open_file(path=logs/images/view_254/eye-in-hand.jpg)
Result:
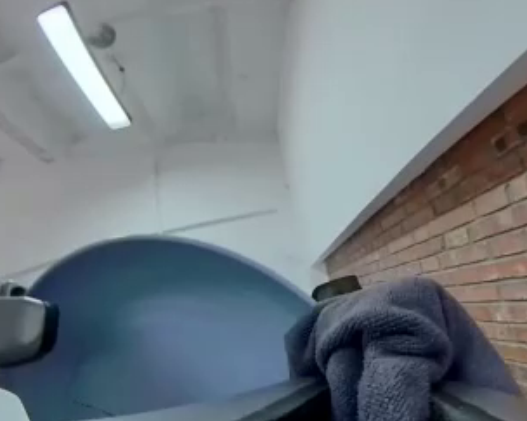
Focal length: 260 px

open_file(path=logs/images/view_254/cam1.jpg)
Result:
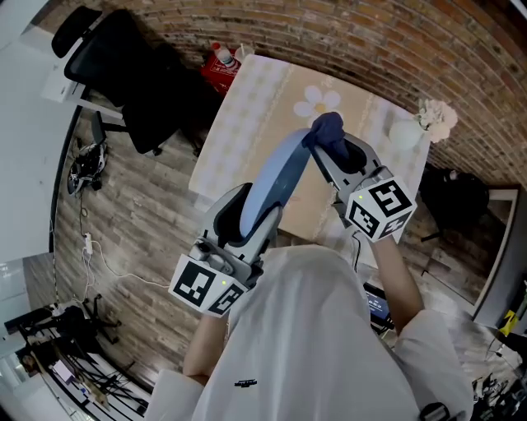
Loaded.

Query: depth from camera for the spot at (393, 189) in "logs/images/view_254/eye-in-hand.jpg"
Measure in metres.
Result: around 0.86 meters
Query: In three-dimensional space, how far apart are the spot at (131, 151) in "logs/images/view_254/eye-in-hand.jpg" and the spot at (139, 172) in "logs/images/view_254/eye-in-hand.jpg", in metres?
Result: around 0.36 meters
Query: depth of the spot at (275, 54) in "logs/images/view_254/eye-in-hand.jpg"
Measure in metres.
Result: around 2.42 meters
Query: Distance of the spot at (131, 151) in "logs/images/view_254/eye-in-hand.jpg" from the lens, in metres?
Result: around 3.69 meters
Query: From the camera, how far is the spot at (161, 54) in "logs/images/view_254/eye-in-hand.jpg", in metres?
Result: around 2.37 meters
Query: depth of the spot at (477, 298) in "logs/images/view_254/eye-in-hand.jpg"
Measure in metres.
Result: around 0.55 meters
